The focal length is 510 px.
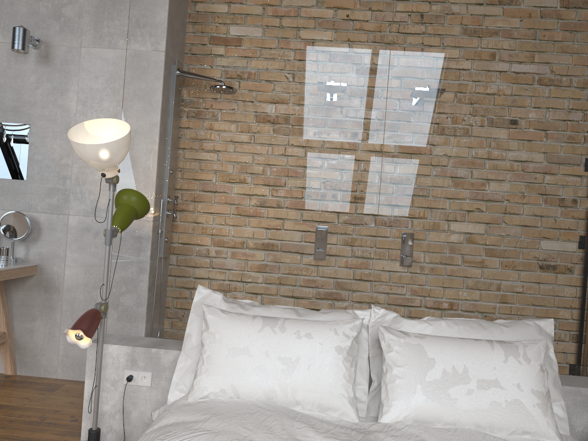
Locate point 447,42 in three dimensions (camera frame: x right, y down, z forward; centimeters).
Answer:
(80, -92, 264)

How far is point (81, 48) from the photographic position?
342 cm

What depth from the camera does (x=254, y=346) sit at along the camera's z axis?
212cm

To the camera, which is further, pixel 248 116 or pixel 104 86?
pixel 104 86

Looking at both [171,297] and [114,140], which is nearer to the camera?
[114,140]

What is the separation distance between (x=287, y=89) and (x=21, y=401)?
93.4 inches

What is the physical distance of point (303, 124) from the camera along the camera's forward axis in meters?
2.69

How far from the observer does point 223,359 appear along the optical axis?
2099 mm

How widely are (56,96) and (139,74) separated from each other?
103 cm

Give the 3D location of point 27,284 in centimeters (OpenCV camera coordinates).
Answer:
(-180, 43, 343)

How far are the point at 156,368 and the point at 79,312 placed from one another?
3.84ft

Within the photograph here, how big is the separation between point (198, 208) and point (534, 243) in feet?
5.77

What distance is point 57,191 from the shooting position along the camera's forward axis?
3422 mm

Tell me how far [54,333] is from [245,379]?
1963 millimetres

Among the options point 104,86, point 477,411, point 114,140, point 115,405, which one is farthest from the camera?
point 104,86

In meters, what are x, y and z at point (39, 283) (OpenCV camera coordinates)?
(-1.71, 0.42, 3.43)

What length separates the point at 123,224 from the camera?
2454 mm

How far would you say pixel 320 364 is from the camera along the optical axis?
2.08 m

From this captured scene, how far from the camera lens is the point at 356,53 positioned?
8.77ft

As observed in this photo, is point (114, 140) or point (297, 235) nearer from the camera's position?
point (114, 140)

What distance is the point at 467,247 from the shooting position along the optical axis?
2635mm

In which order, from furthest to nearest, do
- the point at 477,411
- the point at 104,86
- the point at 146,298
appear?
1. the point at 104,86
2. the point at 146,298
3. the point at 477,411

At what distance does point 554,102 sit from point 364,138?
986 mm
